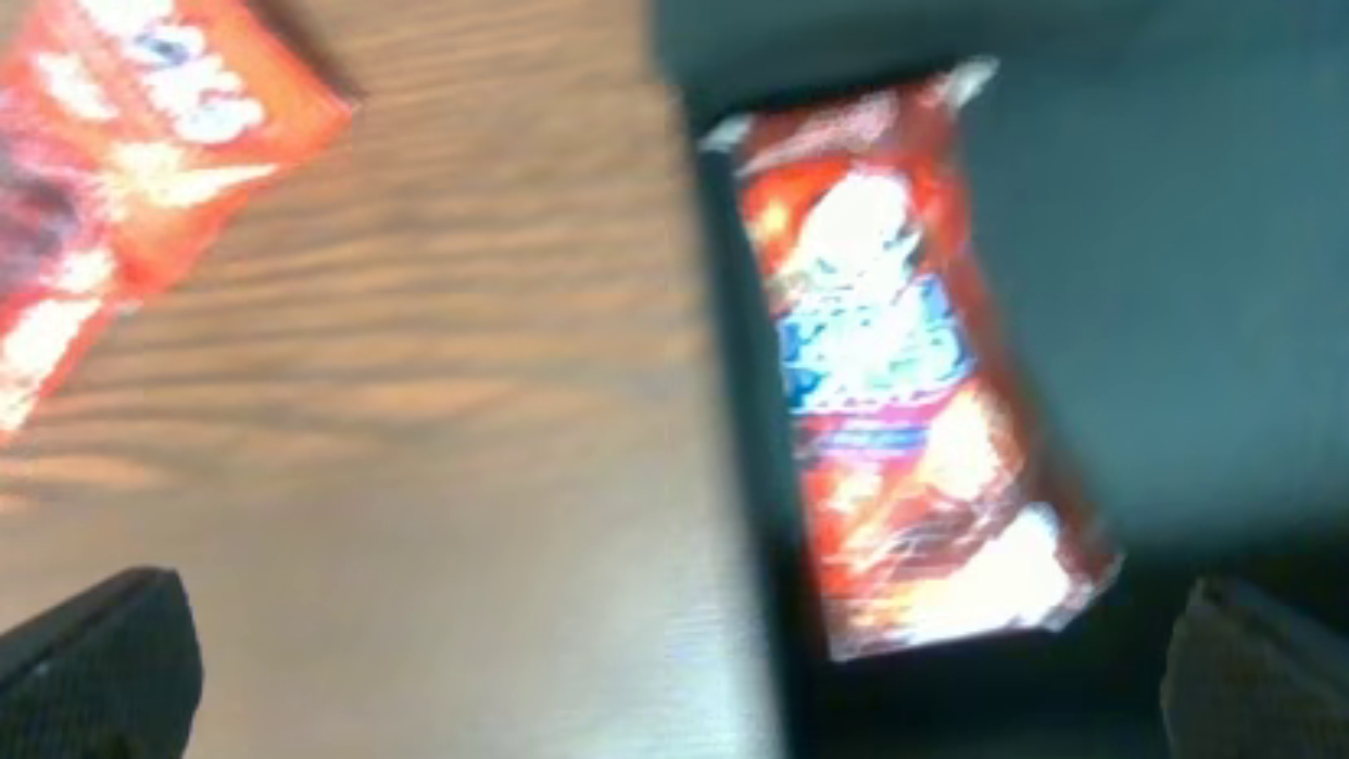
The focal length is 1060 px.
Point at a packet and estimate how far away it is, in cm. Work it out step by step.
Pixel: (959, 552)
Opposite edges: (848, 100), (980, 631)
Size in the image = √((980 - 848)² + (631 - 100)²) = 547 px
Real size ≈ 13.8 cm
Distance from the camera = focal length × real size / size in the image = 1060 × 13.8 / 547 = 26.7 cm
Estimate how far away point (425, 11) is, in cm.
35.9
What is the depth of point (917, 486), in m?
0.26
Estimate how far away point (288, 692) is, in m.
0.34
